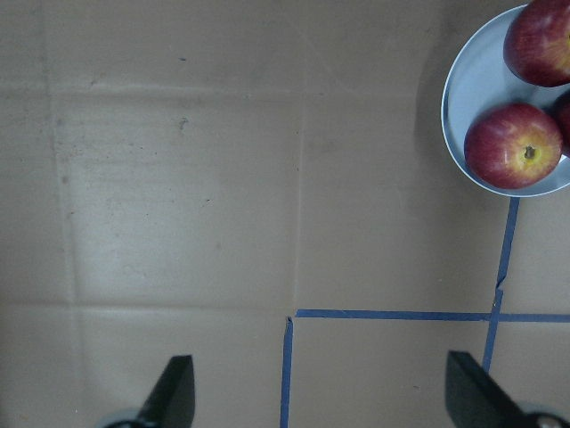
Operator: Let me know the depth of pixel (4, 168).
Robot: around 16.7 in
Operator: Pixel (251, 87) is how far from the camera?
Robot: around 16.1 in
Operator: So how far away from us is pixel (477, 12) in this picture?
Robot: around 15.6 in
